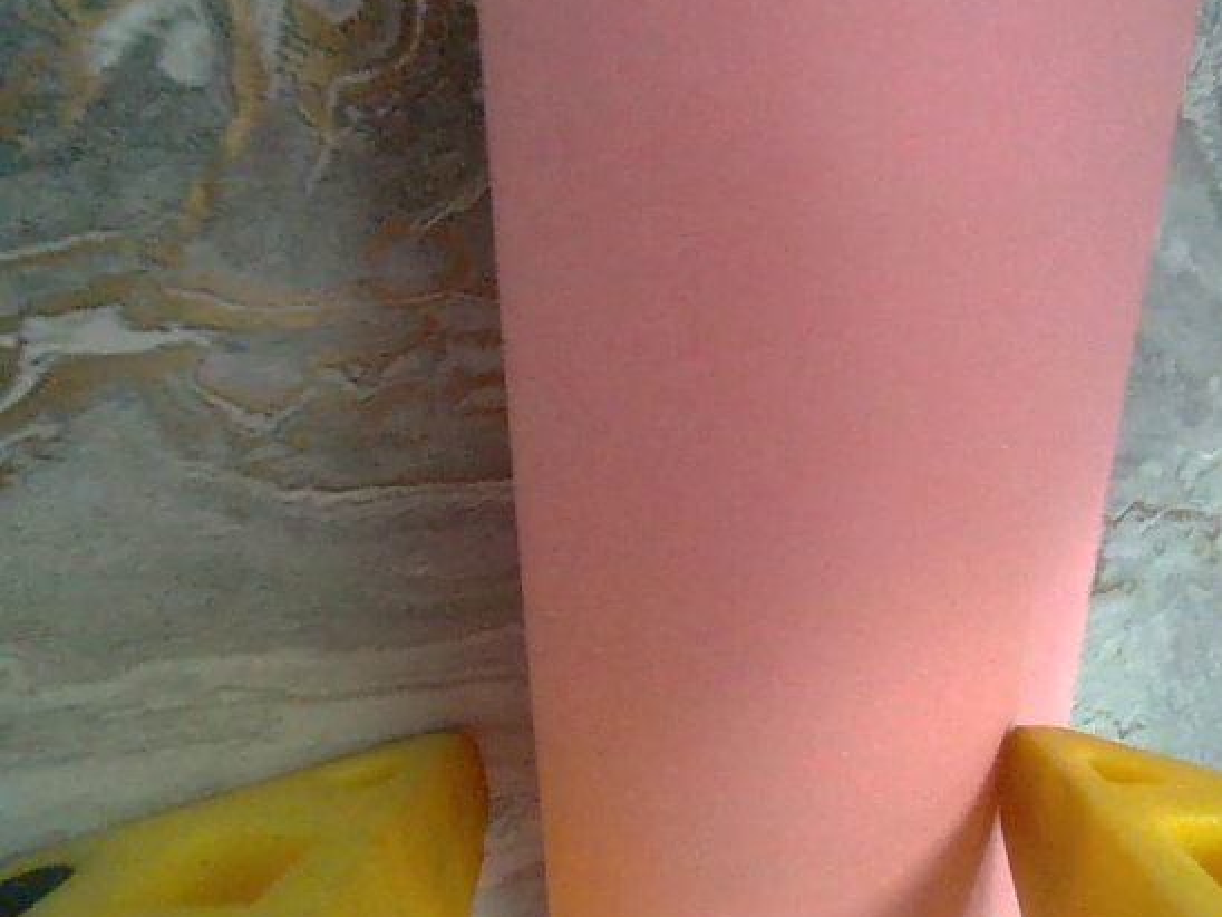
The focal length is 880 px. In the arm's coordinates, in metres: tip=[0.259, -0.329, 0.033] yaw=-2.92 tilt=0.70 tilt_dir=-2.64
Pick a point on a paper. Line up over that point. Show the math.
Paper: at (826, 427)
Spot straight below the gripper: (736, 779)
Offset right in the image: about -0.003 m
Offset up in the image: about 0.042 m
Image right, in the arm's axes = (cos(yaw), sin(yaw)) = (cos(-2.92), sin(-2.92)) = (-0.976, -0.220)
Image up, in the arm's axes = (-sin(yaw), cos(yaw)) = (0.220, -0.976)
Move = offset right * image right + offset up * image up = -0.003 * (-0.976, -0.220) + 0.042 * (0.220, -0.976) = (0.012, -0.040) m
Goal = tip + move = (0.259, -0.329) + (0.012, -0.040) = (0.271, -0.369) m
Length of the move = sqrt(0.012^2 + (-0.040)^2) = 0.042 m
Lined up already (within 0.02 m)? 0.042 >= 0.02, so no
